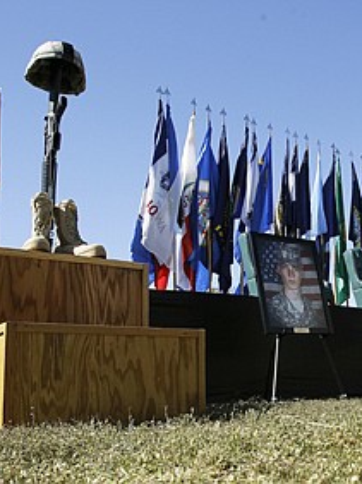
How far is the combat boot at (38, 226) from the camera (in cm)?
391.8
